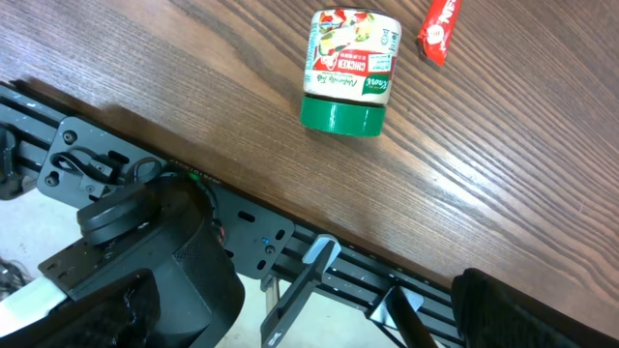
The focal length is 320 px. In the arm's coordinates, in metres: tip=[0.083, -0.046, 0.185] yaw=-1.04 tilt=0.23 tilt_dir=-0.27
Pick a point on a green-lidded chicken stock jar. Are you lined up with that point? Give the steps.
Green-lidded chicken stock jar: pixel (355, 34)
Spot straight below the gripper: (274, 146)
Error right in the image ≈ 0.052 m
Error up in the image ≈ 0.088 m
Image right, in the arm's axes = (cos(yaw), sin(yaw)) = (cos(-1.04), sin(-1.04)) = (0.506, -0.862)
Image up, in the arm's axes = (-sin(yaw), cos(yaw)) = (0.862, 0.506)
Move = error right × image right + error up × image up = 0.052 × (0.506, -0.862) + 0.088 × (0.862, 0.506) = (0.102, 0.000) m
Target = tip + move = (0.083, -0.046) + (0.102, 0.000) = (0.185, -0.046) m
Length of the move = √(0.102² + 0.000²) = 0.102 m
Lined up (within 0.02 m)? 0.102 ≥ 0.02, so no
